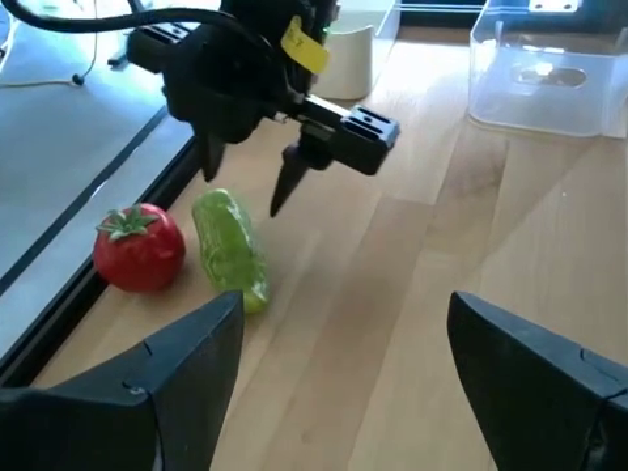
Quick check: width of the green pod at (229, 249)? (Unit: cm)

5

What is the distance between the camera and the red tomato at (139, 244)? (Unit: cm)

31

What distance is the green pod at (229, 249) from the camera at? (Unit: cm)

33

